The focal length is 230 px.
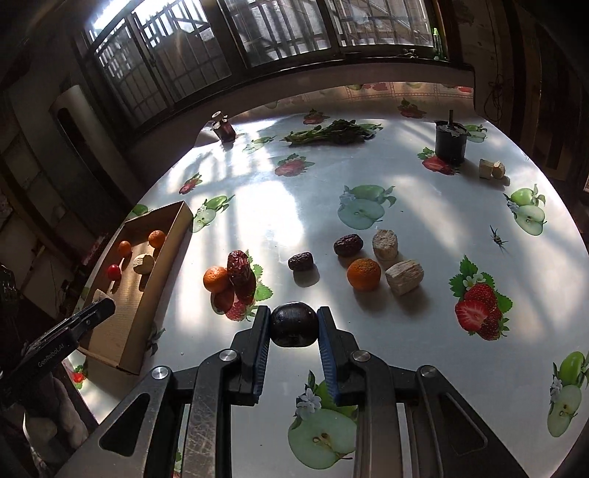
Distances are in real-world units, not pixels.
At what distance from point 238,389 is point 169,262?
1.006 ft

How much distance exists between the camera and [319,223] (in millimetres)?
283

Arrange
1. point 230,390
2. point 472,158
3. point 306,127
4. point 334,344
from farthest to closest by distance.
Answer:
point 306,127 → point 472,158 → point 334,344 → point 230,390

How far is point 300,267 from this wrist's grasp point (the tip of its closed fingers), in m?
0.113

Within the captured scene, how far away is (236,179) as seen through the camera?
0.427 metres

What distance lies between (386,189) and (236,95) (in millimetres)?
1285

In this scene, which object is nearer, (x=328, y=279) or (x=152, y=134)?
(x=328, y=279)

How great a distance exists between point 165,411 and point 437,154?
0.448 metres

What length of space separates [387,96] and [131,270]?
729 mm

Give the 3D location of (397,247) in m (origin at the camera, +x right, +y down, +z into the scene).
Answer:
(0.109, -0.007, 0.215)

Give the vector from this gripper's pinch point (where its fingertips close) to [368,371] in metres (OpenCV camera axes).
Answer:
(0.026, 0.004, -0.061)

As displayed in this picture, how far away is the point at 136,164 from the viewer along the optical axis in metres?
1.651

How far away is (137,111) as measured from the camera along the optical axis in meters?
1.437

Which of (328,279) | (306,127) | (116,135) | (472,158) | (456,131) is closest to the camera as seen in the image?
(328,279)

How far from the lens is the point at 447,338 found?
0.507 ft

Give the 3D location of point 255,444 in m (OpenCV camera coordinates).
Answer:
(-0.031, 0.167, 0.144)

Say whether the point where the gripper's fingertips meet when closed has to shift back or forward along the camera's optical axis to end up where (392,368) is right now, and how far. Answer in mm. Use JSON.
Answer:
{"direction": "back", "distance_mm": 60}

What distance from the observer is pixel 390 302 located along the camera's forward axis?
195 mm

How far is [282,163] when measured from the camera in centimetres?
41.2

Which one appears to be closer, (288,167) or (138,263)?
(138,263)

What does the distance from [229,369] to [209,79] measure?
72.13 inches

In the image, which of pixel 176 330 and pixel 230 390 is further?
pixel 176 330

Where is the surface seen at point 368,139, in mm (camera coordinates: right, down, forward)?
(155, -231, 392)

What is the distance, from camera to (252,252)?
11.27 inches

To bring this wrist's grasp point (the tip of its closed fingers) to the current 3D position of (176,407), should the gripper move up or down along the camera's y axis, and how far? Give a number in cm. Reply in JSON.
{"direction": "down", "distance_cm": 1.7}

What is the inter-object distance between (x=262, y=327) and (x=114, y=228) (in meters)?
1.745

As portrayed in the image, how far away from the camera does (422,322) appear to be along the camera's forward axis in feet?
0.567
